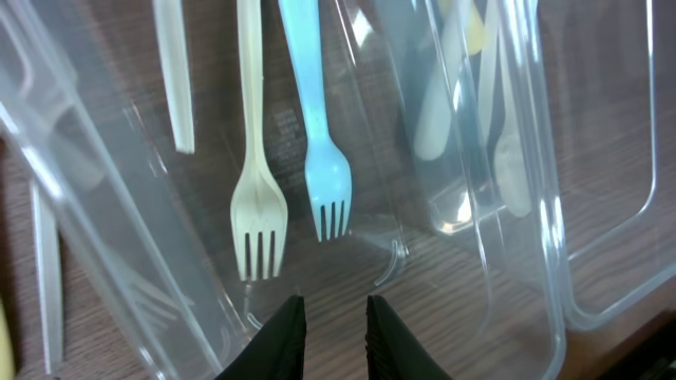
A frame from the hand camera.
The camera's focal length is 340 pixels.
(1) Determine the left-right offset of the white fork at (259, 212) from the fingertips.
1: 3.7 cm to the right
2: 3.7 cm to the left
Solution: 2
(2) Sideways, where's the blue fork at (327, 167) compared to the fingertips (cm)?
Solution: 0.5 cm to the left
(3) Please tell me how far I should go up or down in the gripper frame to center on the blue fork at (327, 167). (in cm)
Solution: 0.3 cm up
